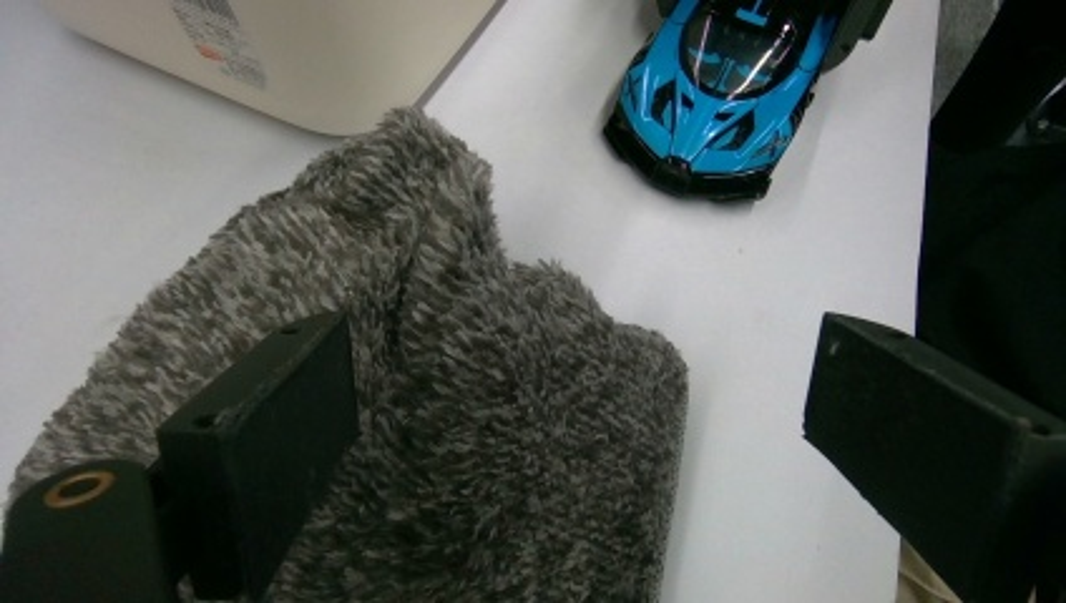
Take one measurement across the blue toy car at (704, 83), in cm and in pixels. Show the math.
Physical size: about 6.6 cm
Edge pixels: (637, 57), (798, 120)
Size in the image = sqrt((798 - 637)^2 + (120 - 57)^2) = 173 px
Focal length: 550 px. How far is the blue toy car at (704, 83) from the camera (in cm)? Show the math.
Depth = focal length * physical size / size in the image = 550 * 6.6 / 173 = 21.0 cm
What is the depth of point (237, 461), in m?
0.060
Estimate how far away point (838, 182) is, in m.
0.220
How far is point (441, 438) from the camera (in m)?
0.105
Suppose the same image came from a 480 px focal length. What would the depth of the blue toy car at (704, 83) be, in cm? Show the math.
Depth = focal length * physical size / size in the image = 480 * 6.6 / 173 = 18.3 cm
